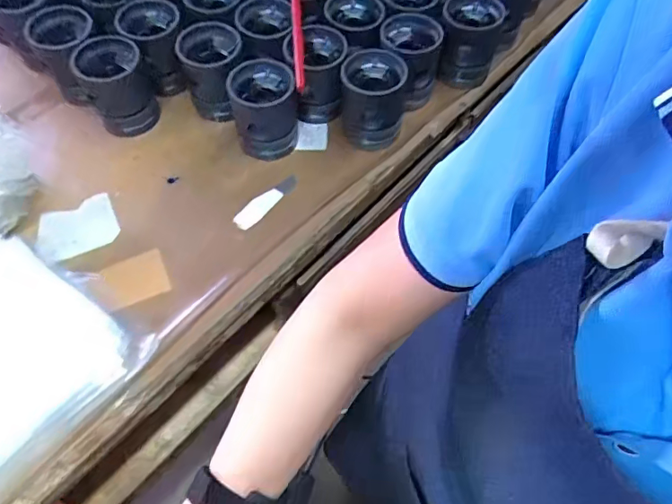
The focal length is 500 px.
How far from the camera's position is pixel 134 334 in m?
0.612

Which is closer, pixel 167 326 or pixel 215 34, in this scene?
pixel 167 326

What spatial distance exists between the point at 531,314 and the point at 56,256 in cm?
64.9

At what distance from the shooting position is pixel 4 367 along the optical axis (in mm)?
572

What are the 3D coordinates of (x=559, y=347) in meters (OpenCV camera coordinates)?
(0.112, 0.048, 0.249)

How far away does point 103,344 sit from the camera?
0.600m

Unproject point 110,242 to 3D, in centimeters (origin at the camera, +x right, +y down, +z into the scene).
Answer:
(-31.7, -1.3, 69.9)

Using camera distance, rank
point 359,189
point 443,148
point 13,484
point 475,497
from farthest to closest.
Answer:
point 443,148, point 359,189, point 13,484, point 475,497

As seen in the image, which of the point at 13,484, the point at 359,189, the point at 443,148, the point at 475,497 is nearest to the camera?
the point at 475,497

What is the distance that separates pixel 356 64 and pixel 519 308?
55.9 centimetres

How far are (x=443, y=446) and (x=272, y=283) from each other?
31.8 cm

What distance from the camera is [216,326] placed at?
628 mm

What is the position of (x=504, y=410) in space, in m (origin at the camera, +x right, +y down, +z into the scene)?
(0.107, 0.101, 0.317)

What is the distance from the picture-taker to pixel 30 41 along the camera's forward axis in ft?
2.440

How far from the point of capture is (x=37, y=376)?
579 mm

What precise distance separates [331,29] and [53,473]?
70.9 cm

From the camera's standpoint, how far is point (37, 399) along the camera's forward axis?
22.50 inches

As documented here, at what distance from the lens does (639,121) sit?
19.7cm

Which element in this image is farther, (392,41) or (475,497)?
(392,41)

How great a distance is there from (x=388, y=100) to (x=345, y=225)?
0.194 metres

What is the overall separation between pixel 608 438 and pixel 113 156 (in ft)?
2.595

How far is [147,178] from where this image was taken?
0.755m
